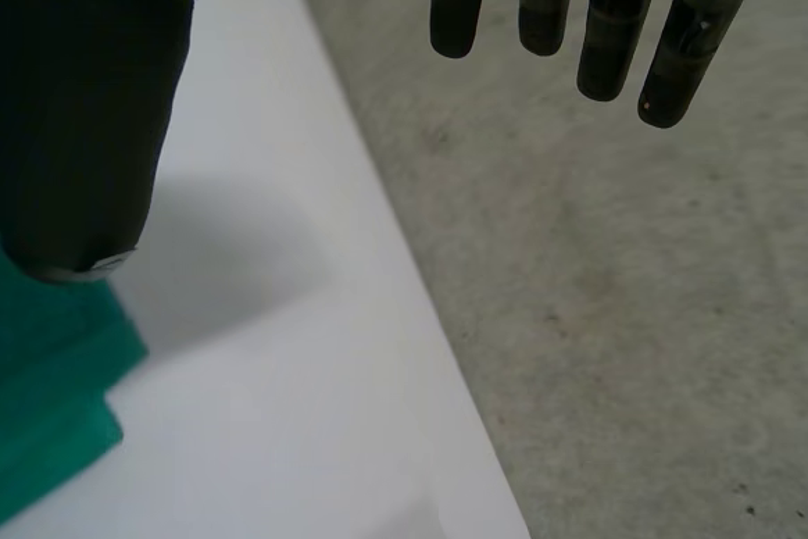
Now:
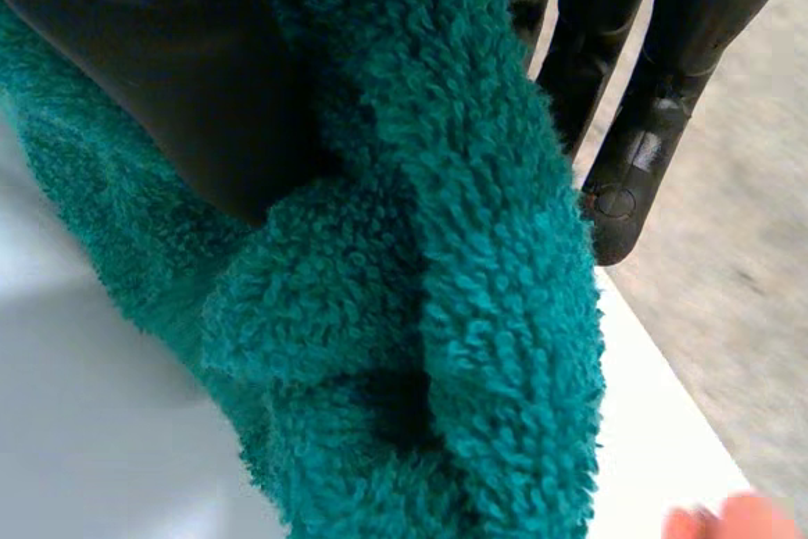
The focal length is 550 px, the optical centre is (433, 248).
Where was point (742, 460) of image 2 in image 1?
[516, 483]
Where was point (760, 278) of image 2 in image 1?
[565, 320]
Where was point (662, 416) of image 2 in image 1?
[439, 452]
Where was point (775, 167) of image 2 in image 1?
[600, 218]
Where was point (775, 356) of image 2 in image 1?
[563, 394]
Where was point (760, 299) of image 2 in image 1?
[561, 340]
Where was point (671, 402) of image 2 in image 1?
[456, 432]
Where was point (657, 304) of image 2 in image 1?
[469, 327]
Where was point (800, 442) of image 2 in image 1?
[568, 474]
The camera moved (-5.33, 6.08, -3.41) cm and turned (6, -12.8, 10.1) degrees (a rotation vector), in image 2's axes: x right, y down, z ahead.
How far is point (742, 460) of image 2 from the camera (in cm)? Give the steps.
Match in image 1: (516, 483)
Lens distortion: small
With the camera's turn undone = (516, 483) rotated by (-6, 12.8, -10.1) degrees = (708, 542)
Parallax in y = 542 − 460 = 82 px
Pixels from centre = 542 − 248 = 294 px
Depth = (focal length × move down − pixels from centre × move ahead) / parallax = (550 × 6.08 − 294 × (-3.41)) / 82 = (3344 − (-1002.54)) / 82 = 4346.54 / 82 = 53.0 cm
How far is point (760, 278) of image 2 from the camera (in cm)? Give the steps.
Match in image 1: (565, 320)
Lens distortion: small
With the camera's turn undone = (565, 320) rotated by (-6, 12.8, -10.1) degrees = (726, 350)
Parallax in y = 350 − 278 = 72 px
Pixels from centre = 350 − 248 = 102 px
Depth = (focal length × move down − pixels from centre × move ahead) / parallax = (550 × 6.08 − 102 × (-3.41)) / 72 = (3344 − (-347.82)) / 72 = 3691.82 / 72 = 51.3 cm
